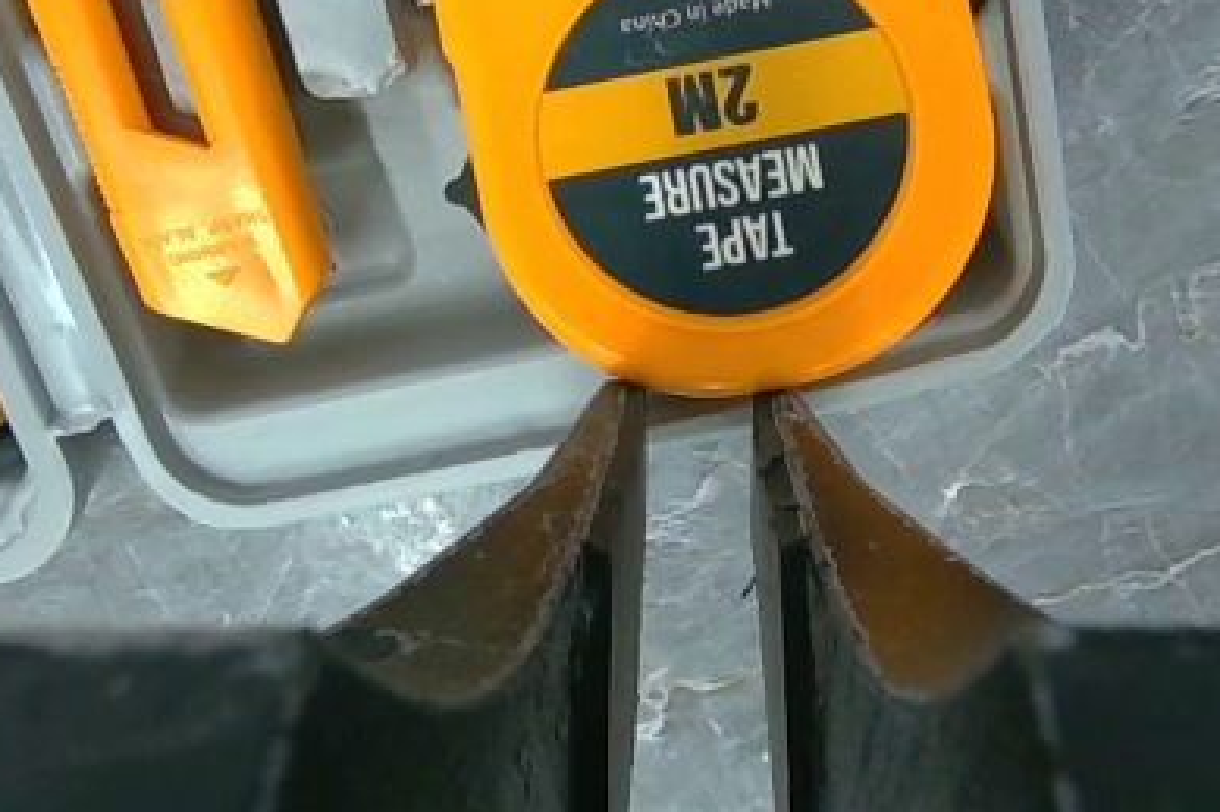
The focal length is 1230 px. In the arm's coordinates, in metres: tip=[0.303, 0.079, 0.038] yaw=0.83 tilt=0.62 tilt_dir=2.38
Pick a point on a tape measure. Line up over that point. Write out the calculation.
Tape measure: pixel (729, 92)
Spot straight below the gripper: (695, 412)
Offset right in the image ≈ 0.004 m
Offset up in the image ≈ 0.039 m
Image right, in the arm's axes = (cos(yaw), sin(yaw)) = (cos(0.83), sin(0.83)) = (0.675, 0.738)
Image up, in the arm's axes = (-sin(yaw), cos(yaw)) = (-0.738, 0.675)
Move = offset right × image right + offset up × image up = 0.004 × (0.675, 0.738) + 0.039 × (-0.738, 0.675) = (-0.026, 0.029) m
Goal = tip + move = (0.303, 0.079) + (-0.026, 0.029) = (0.277, 0.108) m
Distance to move = √((-0.026)² + 0.029²) = 0.039 m
Lined up already (within 0.02 m)? 0.039 ≥ 0.02, so no
